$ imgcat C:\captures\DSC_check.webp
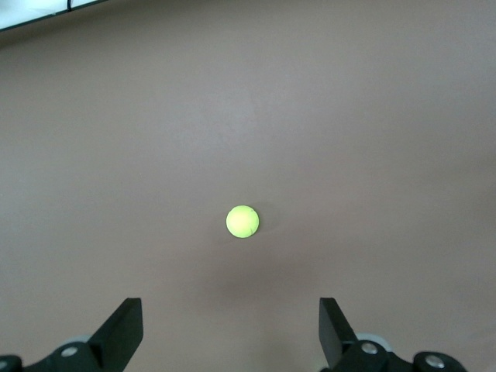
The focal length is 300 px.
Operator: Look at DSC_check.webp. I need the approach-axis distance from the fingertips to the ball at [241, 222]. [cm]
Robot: 42.9
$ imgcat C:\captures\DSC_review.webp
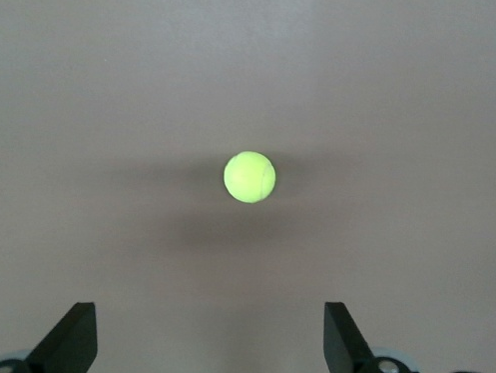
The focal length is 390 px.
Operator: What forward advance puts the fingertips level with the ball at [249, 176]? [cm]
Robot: 31.8
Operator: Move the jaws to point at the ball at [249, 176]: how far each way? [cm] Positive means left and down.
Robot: (-2.7, -1.7)
